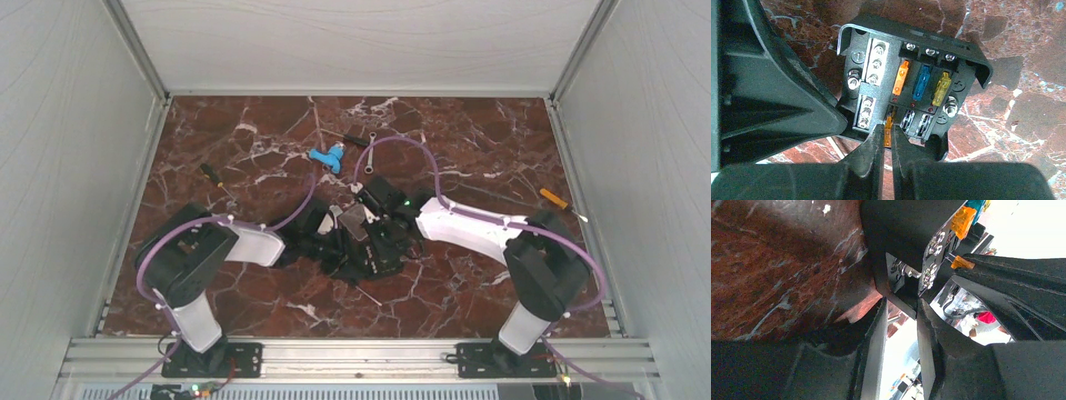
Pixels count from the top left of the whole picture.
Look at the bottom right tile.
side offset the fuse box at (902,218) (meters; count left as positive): -0.006
